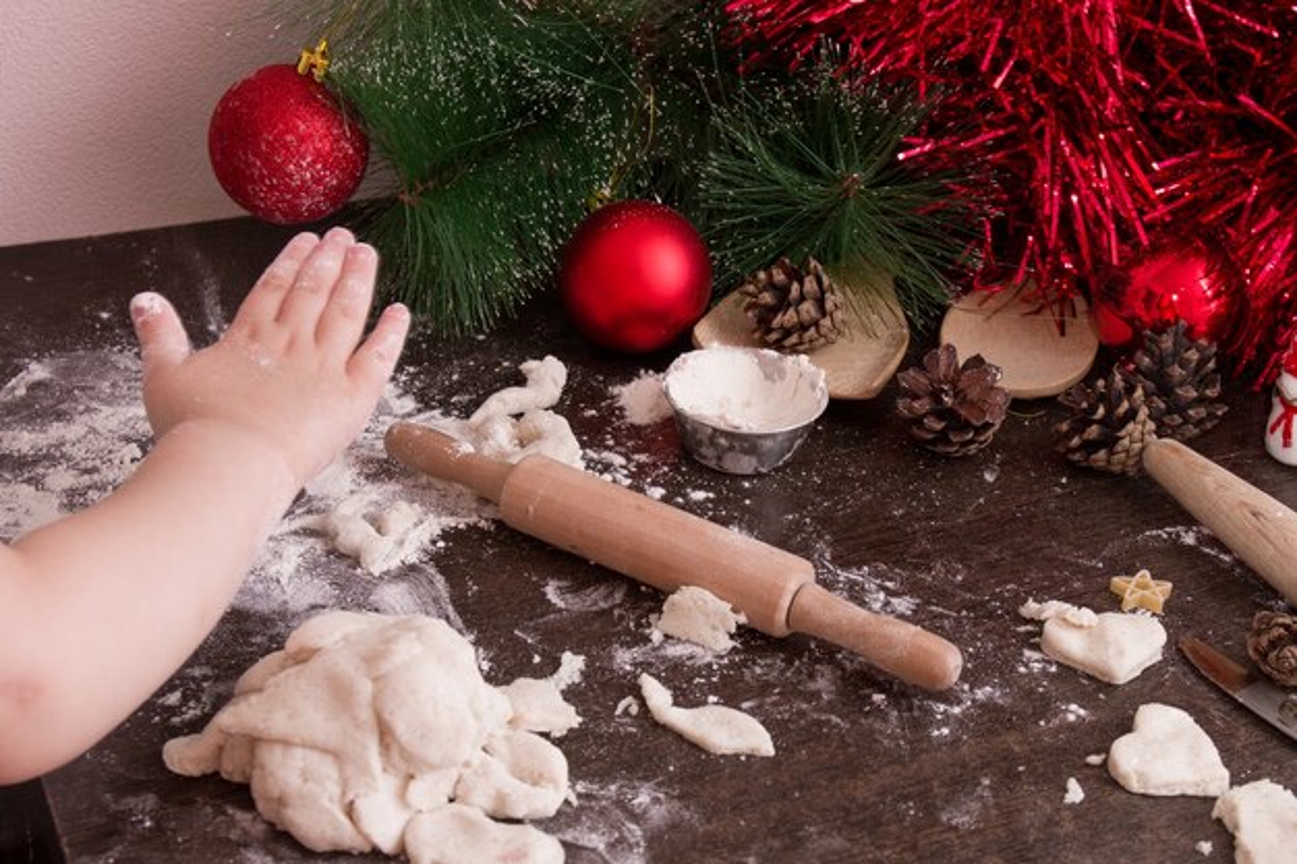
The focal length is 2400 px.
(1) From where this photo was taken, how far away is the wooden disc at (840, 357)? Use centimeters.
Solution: 119.5 cm
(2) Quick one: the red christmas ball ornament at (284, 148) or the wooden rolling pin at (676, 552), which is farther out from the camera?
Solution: The red christmas ball ornament
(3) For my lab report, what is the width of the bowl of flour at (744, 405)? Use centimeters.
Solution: 7.5 cm
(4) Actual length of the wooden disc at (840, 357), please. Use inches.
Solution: 4.2 in
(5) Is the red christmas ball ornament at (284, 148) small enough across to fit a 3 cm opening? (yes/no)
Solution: No
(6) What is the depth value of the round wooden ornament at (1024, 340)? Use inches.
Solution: 47.8 in
